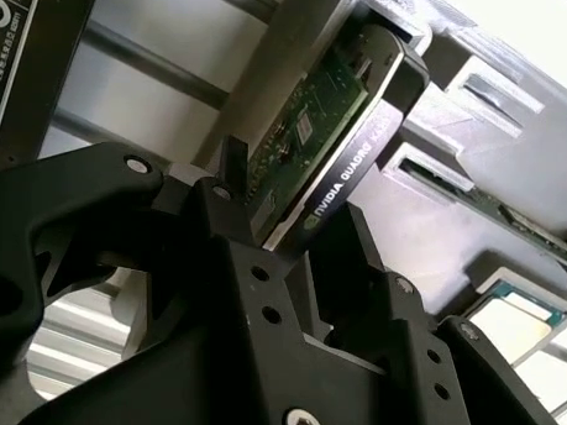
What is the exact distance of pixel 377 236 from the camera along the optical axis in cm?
22.9

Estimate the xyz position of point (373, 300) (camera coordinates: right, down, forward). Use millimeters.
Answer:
(22, 21, 120)

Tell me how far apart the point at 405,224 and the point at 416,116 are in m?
0.05

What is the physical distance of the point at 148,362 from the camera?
0.07 m

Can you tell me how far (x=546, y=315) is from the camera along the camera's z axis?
0.24m

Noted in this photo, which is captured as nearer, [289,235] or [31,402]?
[31,402]

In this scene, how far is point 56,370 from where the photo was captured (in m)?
0.28

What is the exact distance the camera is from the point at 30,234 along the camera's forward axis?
75 mm

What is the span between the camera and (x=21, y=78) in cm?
17.0

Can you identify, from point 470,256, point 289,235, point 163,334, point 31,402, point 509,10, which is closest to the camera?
point 31,402

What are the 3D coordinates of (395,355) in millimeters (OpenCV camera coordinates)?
(21, 27, 94)

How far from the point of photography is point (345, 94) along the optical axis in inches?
5.06

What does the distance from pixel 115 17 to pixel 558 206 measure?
0.20m

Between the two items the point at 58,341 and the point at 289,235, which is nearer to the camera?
the point at 289,235

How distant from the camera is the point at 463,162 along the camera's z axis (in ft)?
0.69

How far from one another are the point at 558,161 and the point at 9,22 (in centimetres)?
22.1

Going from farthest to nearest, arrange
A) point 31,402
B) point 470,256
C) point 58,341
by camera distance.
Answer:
1. point 58,341
2. point 470,256
3. point 31,402

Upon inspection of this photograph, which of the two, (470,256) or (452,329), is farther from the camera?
(470,256)

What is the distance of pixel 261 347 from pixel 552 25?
7.21 inches

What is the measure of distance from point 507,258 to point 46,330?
24.2 cm

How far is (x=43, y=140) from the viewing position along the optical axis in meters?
0.18

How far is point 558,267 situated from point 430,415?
200 millimetres

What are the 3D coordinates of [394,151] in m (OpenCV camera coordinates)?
(0.041, -0.023, 0.182)
